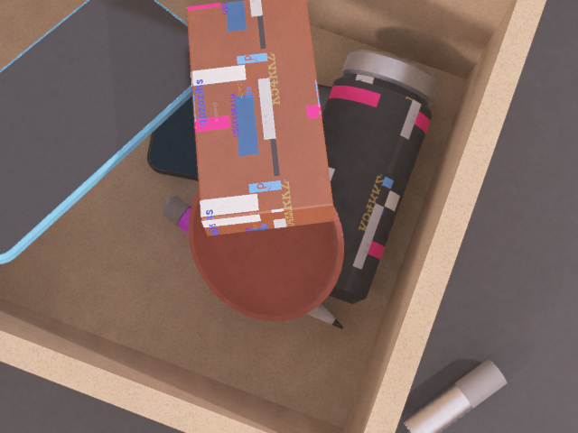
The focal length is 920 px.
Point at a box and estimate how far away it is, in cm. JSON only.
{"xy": [257, 116], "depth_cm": 44.0}
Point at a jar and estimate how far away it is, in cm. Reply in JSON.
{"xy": [372, 155], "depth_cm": 52.0}
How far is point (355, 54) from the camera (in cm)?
53.9
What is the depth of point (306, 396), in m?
0.572
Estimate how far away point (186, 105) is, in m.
0.590
